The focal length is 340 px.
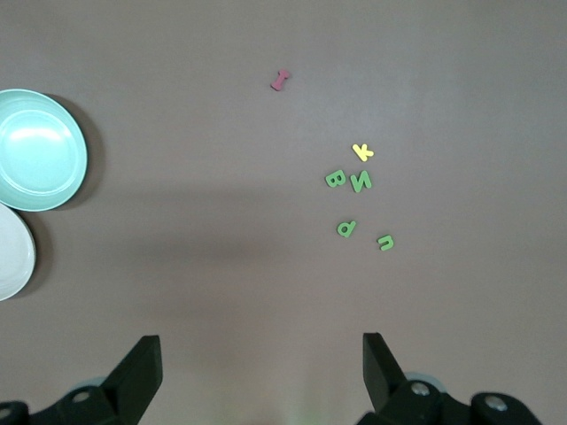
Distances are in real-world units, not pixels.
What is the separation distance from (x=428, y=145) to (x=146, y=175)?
48.6 centimetres

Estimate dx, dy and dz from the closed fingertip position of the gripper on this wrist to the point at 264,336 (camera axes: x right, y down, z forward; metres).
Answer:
(-0.029, 0.174, 0.486)

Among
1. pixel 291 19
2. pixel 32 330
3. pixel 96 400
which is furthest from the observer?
pixel 32 330

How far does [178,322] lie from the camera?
64.6cm

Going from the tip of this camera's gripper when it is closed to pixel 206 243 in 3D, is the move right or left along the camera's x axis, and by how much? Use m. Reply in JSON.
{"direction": "left", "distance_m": 0.130}

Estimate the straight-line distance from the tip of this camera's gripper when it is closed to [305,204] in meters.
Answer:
0.446

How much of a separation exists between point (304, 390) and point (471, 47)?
0.682 m

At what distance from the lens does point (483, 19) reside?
542 millimetres

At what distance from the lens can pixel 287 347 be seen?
25.73 inches

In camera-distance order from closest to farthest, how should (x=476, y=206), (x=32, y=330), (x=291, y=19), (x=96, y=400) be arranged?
(x=96, y=400), (x=291, y=19), (x=476, y=206), (x=32, y=330)

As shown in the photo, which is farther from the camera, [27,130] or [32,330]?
[32,330]

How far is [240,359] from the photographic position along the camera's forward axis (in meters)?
0.659

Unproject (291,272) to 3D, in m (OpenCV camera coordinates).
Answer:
(0.010, 0.106, 0.624)

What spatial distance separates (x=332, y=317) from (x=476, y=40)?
531mm

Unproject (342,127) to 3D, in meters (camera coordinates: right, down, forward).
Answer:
(0.096, -0.144, 0.576)

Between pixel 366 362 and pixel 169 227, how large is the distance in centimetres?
53.1

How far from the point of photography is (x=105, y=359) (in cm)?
66.2

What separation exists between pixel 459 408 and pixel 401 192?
525 millimetres

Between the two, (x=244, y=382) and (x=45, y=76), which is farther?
(x=244, y=382)

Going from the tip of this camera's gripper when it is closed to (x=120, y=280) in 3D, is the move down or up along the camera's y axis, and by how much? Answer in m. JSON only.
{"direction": "down", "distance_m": 0.063}

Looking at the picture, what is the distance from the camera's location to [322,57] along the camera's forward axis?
55.5 centimetres

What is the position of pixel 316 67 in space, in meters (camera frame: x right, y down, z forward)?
(0.051, -0.239, 0.558)

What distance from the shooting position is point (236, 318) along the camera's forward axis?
0.643 m

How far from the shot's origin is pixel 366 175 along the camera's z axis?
1.920 ft

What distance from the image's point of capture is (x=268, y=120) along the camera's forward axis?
22.62 inches

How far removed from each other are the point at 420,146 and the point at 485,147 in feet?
0.369
